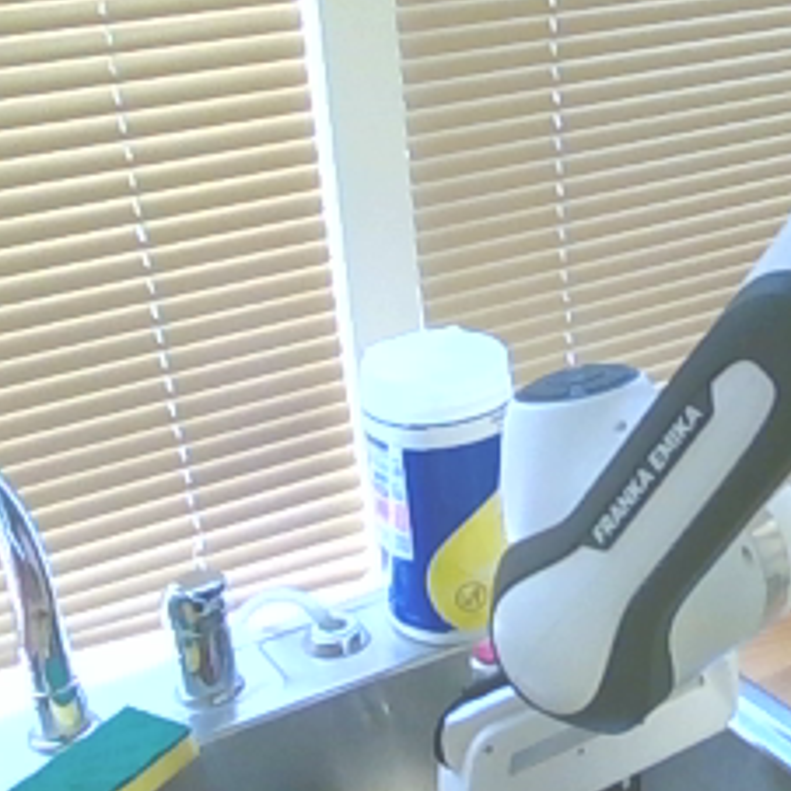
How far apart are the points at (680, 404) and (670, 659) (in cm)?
13.0
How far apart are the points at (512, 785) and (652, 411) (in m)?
0.295
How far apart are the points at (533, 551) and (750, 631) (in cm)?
12.3
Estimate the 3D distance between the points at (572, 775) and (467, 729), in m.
0.078
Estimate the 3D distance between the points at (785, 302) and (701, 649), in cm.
19.0
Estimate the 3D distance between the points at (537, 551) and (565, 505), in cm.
10.1
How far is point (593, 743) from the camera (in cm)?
80.0
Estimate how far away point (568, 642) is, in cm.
61.1
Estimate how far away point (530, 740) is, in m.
0.772
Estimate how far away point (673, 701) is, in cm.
82.9
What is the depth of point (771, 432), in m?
0.532
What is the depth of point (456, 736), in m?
0.759
